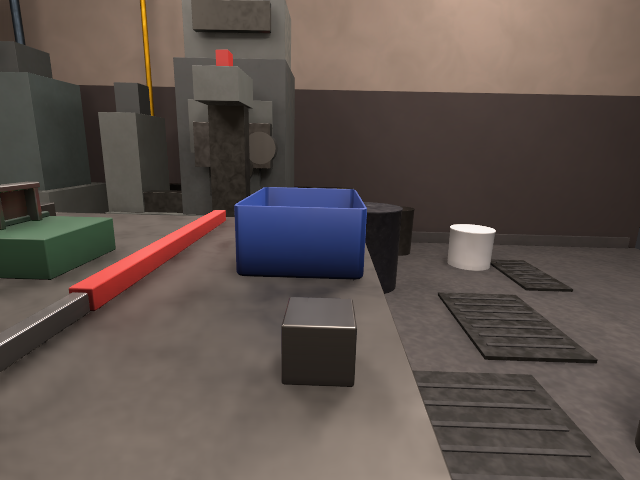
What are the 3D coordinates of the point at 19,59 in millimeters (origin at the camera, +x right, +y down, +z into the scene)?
(-2498, -1501, 3133)

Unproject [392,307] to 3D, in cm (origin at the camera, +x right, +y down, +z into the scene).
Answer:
(47.8, 44.5, 248.3)

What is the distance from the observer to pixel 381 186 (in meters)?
4.142

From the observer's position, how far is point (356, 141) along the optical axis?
4.037 m

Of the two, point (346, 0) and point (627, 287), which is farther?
point (346, 0)

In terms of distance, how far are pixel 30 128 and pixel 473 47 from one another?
4132mm

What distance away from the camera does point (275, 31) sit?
2.877 metres

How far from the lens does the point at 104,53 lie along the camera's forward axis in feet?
12.786

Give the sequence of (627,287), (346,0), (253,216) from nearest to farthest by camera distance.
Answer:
1. (253,216)
2. (627,287)
3. (346,0)

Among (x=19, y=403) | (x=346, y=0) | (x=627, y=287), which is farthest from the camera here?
(x=346, y=0)

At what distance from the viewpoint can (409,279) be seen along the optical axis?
119.26 inches

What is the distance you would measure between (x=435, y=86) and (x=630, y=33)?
193.9 cm

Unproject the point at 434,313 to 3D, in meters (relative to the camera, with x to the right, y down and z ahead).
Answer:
(0.731, 0.469, 2.406)

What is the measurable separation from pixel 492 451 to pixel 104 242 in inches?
52.76

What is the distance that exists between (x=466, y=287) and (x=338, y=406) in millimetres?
2877

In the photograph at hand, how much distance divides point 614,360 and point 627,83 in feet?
10.999

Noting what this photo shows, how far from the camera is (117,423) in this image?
219 millimetres

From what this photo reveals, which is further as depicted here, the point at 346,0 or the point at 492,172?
the point at 492,172

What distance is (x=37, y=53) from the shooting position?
332.2 cm

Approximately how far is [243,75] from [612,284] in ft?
10.590

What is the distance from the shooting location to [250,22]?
110.01 inches

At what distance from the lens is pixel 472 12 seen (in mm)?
3718

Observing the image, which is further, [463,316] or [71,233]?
[463,316]
